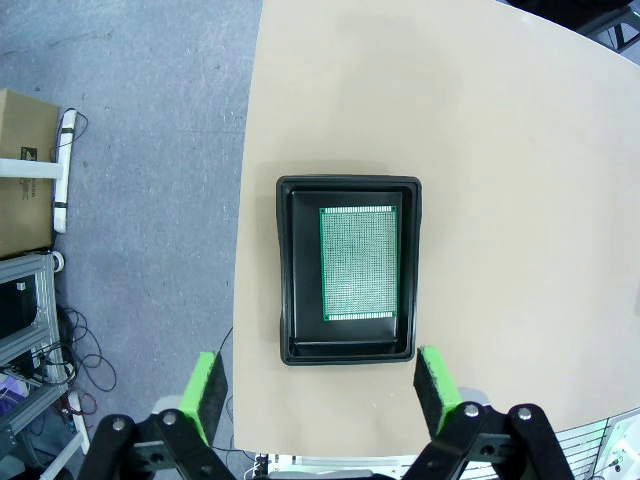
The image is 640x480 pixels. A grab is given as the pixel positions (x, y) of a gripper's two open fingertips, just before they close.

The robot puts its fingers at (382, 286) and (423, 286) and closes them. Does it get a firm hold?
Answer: Yes

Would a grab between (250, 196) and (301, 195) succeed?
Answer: No

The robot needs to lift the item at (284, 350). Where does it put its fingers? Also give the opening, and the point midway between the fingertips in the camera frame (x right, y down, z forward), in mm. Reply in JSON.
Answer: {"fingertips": [[351, 270], [421, 269]], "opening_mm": 75, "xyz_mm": [70, 25, 369]}

